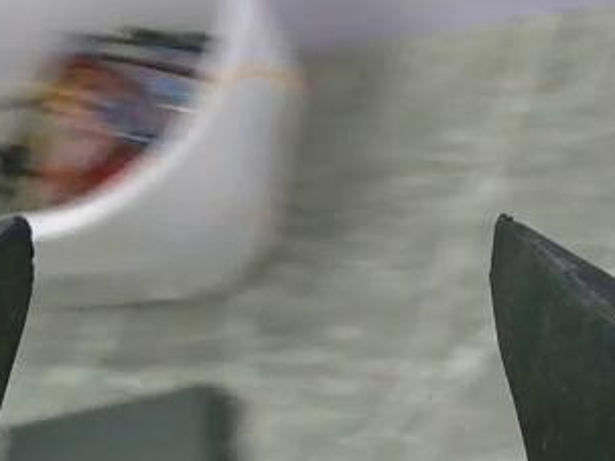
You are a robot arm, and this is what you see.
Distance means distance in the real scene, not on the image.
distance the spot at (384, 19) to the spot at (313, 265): 215 mm.
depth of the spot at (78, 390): 539 mm.
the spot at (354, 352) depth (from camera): 477 mm.
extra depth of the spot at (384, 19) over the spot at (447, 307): 143 mm.
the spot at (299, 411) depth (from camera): 471 mm.
